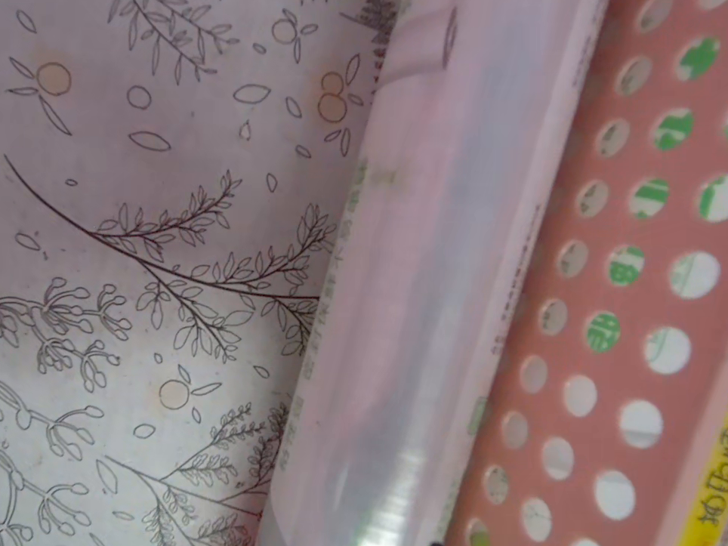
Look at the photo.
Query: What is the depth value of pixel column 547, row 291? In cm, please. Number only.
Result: 13.1
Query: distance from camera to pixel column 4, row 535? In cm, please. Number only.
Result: 12.9
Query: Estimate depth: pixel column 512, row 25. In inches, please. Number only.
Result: 4.7
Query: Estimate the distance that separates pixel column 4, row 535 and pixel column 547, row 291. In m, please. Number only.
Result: 0.160
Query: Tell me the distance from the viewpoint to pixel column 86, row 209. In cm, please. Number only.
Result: 12.7
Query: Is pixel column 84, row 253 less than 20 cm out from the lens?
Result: yes
